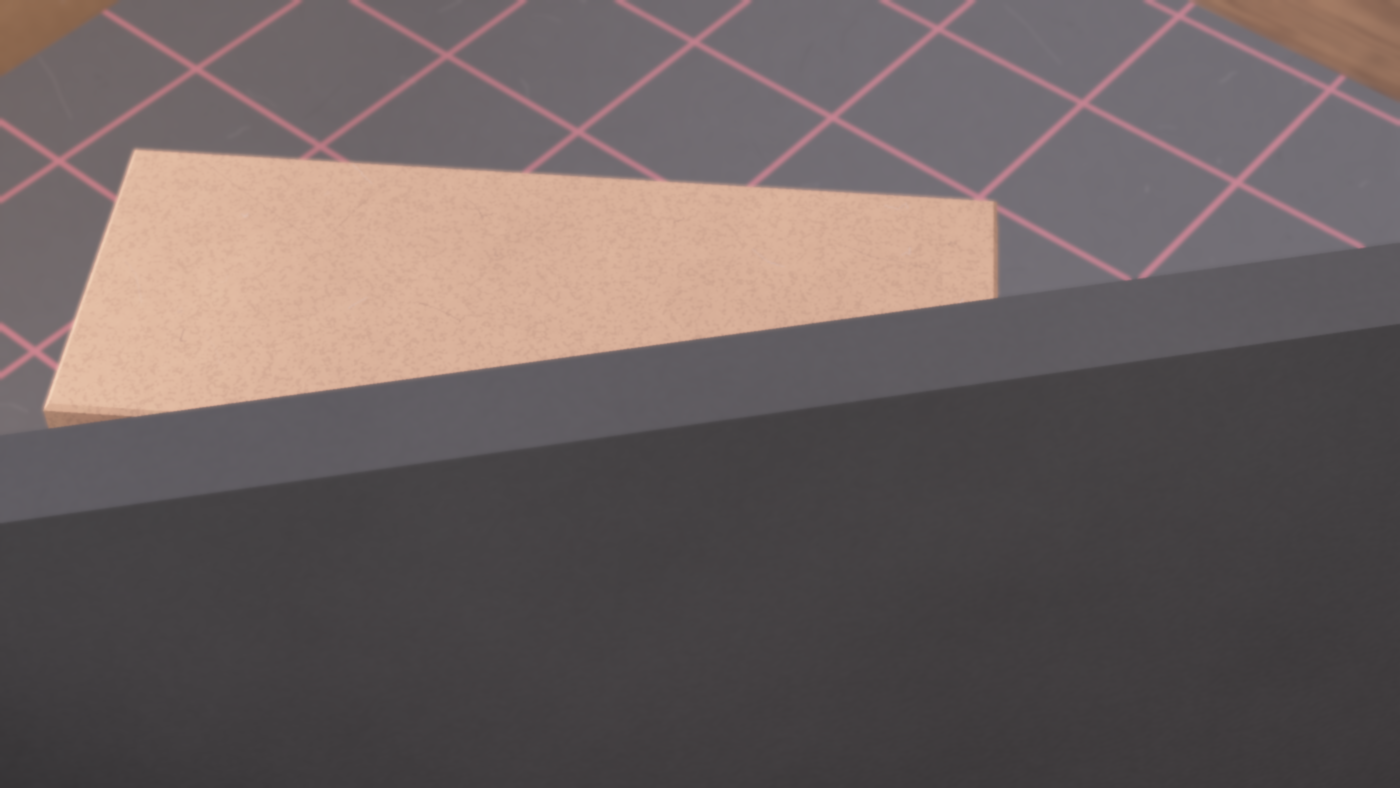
camera to the surface at column 853, row 306 distance pls
Round it.
=> Approximately 38 cm.
camera to the surface at column 482, row 236 distance pls
Round it.
=> Approximately 39 cm.
camera to the surface at column 130, row 236 distance pls
Round it.
=> Approximately 39 cm.
camera to the surface at column 968, row 245 distance pls
Round it.
=> Approximately 39 cm.
camera to the surface at column 870, row 257 distance pls
Round it.
=> Approximately 38 cm.
camera to the surface at column 608, row 607 distance pls
Round it.
=> Approximately 20 cm.
How far from the camera would you say the surface at column 121, row 288 is? Round it.
=> Roughly 38 cm from the viewpoint.
